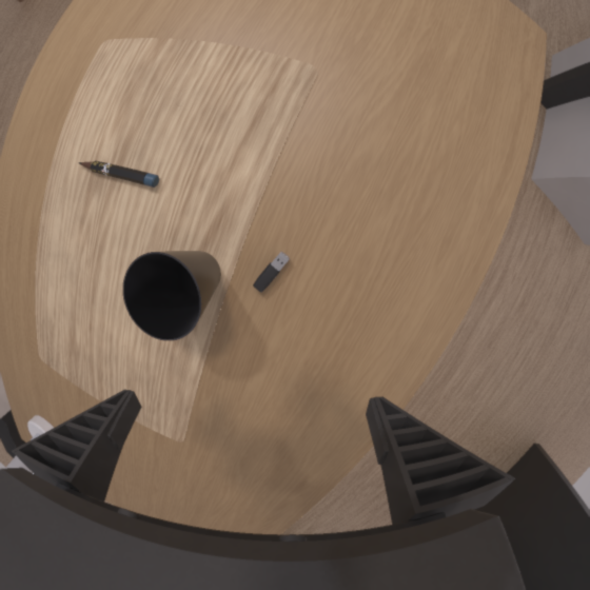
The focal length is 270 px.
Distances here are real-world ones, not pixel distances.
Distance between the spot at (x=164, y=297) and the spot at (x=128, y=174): 10.6 cm
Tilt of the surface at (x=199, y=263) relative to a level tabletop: 83 deg
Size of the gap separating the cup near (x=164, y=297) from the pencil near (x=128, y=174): 6.0 cm
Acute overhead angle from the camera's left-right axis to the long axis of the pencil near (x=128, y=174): 20 deg
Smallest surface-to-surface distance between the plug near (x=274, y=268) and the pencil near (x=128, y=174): 11.0 cm
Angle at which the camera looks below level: 73 deg
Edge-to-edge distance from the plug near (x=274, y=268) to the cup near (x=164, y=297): 2.6 cm
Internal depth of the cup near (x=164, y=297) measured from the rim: 6.3 cm
